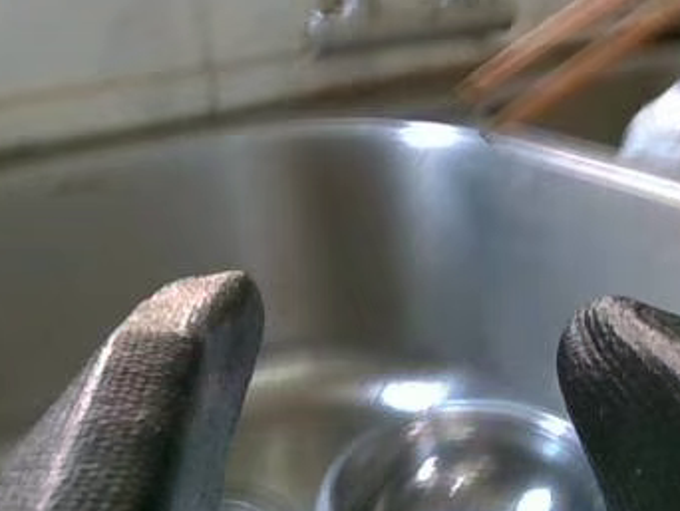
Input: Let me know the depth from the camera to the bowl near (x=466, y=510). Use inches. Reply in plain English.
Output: I'd say 18.2 in.
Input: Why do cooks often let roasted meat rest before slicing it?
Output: So it keeps more juice
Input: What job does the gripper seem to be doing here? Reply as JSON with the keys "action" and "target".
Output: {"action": "reaching in to pick up", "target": "shiny metal bowl"}
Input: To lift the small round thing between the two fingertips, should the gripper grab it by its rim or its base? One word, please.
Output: Rim
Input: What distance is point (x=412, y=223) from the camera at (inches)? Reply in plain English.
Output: About 21.3 in.
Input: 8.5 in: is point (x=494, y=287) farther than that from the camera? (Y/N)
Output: Y.
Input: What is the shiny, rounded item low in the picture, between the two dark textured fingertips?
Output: A metal bowl
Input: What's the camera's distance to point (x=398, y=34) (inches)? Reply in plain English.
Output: That's 21.4 in.
